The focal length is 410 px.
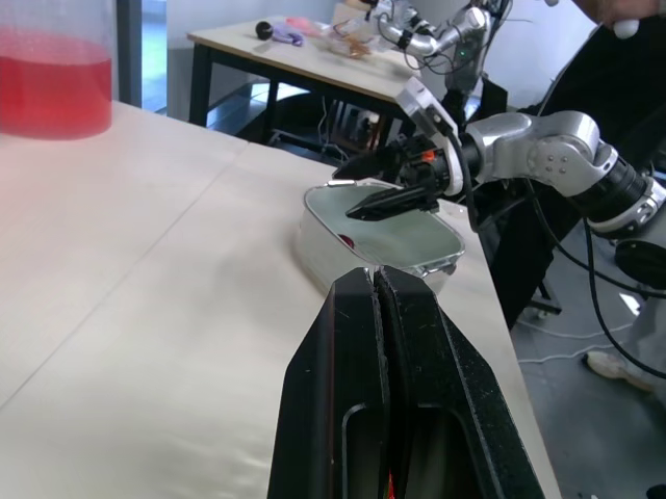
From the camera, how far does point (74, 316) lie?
31.9 centimetres

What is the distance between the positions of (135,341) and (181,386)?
0.06m

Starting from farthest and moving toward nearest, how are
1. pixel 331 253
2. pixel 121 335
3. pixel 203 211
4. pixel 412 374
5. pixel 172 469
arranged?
pixel 203 211 > pixel 331 253 > pixel 121 335 > pixel 172 469 > pixel 412 374

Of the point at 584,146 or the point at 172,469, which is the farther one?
the point at 584,146

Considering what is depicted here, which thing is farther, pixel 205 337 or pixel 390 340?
pixel 205 337

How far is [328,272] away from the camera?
39.2cm

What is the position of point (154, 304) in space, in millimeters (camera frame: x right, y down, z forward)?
(-155, 46, 351)

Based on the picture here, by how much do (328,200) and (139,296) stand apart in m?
0.20

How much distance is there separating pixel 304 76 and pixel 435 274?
0.95m

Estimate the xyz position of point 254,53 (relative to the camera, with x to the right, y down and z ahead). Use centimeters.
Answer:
(-22.7, -55.4, 114.9)

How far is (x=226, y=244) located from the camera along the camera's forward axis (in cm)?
44.3

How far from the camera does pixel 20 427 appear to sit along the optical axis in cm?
24.4

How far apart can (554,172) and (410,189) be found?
12.3 centimetres

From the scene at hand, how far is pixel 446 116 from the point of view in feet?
1.14

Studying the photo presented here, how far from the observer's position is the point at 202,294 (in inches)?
14.78

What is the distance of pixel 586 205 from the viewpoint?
35.5 centimetres

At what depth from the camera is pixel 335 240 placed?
36.3 cm

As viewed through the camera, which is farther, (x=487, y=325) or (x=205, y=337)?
(x=487, y=325)

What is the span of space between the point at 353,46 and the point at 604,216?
4.317ft

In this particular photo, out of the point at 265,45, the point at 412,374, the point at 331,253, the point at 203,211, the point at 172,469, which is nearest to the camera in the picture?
the point at 412,374

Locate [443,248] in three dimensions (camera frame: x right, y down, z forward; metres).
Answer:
(0.109, -0.001, 0.412)

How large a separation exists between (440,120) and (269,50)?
103.9 centimetres

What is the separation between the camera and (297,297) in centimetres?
40.2
